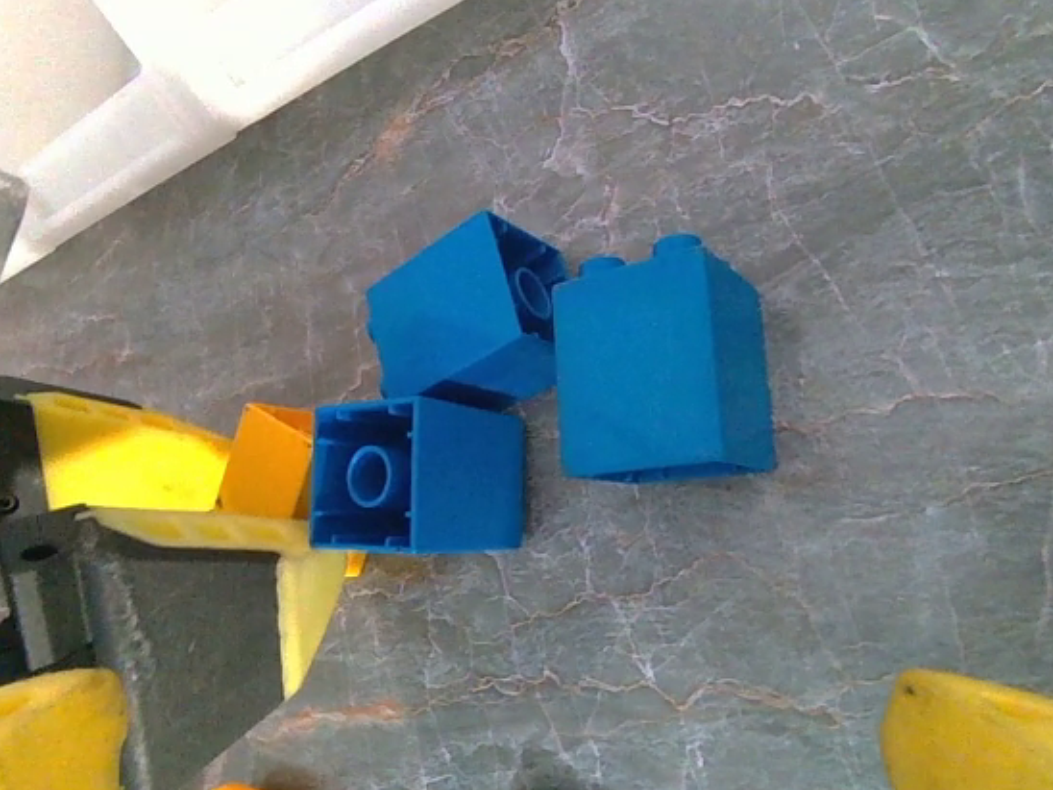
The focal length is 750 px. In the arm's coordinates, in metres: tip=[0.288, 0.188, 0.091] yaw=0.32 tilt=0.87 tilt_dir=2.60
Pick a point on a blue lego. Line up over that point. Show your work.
Blue lego: at (660, 335)
Going straight down, the gripper lands at: (729, 646)
Error right in the image ~ 0.003 m
Error up in the image ~ 0.057 m
Image right, in the arm's axes = (cos(yaw), sin(yaw)) = (cos(0.32), sin(0.32)) = (0.949, 0.315)
Image up, in the arm's axes = (-sin(yaw), cos(yaw)) = (-0.315, 0.949)
Move = error right * image right + error up * image up = 0.003 * (0.949, 0.315) + 0.057 * (-0.315, 0.949) = (-0.015, 0.055) m
New position = tip + move = (0.288, 0.188) + (-0.015, 0.055) = (0.273, 0.243) m
Length of the move = sqrt((-0.015)**2 + 0.055**2) = 0.057 m
Already lined up (within 0.02 m)? 0.057 >= 0.02, so no
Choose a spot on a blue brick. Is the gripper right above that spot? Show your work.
Blue brick: at (460, 320)
Going straight down, the gripper lands at: (729, 646)
Error right in the image ~ -0.043 m
Error up in the image ~ 0.068 m
Image right, in the arm's axes = (cos(yaw), sin(yaw)) = (cos(0.32), sin(0.32)) = (0.949, 0.315)
Image up, in the arm's axes = (-sin(yaw), cos(yaw)) = (-0.315, 0.949)
Move = error right * image right + error up * image up = -0.043 * (0.949, 0.315) + 0.068 * (-0.315, 0.949) = (-0.062, 0.051) m
New position = tip + move = (0.288, 0.188) + (-0.062, 0.051) = (0.226, 0.239) m
Length of the move = sqrt((-0.062)**2 + 0.051**2) = 0.080 m
Lined up (within 0.02 m)? 0.080 >= 0.02, so no
